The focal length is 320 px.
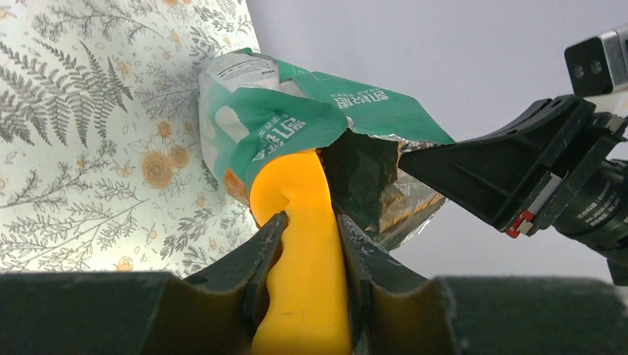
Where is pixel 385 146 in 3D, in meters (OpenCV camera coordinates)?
(0.053, -0.026, 0.243)

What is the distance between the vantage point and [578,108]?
7.98 inches

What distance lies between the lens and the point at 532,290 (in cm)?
3.3

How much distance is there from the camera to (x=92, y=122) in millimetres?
317

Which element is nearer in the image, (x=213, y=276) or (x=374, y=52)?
(x=213, y=276)

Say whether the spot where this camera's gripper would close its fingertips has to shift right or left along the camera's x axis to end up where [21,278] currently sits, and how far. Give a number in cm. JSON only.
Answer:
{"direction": "left", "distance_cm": 3.0}

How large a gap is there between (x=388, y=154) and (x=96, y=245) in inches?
11.10

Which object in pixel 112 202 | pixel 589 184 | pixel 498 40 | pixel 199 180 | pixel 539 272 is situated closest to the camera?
pixel 589 184

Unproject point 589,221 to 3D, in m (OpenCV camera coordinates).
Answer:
(0.186, 0.028, 0.214)

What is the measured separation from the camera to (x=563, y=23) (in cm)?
54.0

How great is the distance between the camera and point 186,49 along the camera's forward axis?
46.5 cm

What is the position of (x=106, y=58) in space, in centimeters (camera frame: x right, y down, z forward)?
(-22.8, -13.3, 34.3)

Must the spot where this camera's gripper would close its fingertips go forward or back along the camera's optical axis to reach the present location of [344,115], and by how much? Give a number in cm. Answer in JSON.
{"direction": "forward", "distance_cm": 5.9}

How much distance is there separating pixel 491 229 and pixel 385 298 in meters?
0.737

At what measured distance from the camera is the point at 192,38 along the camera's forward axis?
481mm

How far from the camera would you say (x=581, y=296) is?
0.108 ft

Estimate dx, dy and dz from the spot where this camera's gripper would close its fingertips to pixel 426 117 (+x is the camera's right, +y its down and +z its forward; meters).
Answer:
(0.088, -0.067, 0.097)

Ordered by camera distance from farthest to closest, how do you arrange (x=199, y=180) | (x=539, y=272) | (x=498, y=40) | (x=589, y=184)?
(x=539, y=272), (x=498, y=40), (x=199, y=180), (x=589, y=184)

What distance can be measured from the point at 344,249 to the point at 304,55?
2.164ft

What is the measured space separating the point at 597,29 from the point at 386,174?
1.836 feet

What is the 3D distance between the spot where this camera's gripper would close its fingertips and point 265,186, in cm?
4.3

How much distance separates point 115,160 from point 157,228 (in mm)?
88

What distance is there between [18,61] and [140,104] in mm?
115

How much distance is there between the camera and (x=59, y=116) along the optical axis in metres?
0.290

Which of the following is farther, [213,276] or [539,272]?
[539,272]

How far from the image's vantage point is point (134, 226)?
33.9 centimetres

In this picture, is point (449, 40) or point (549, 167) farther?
point (449, 40)
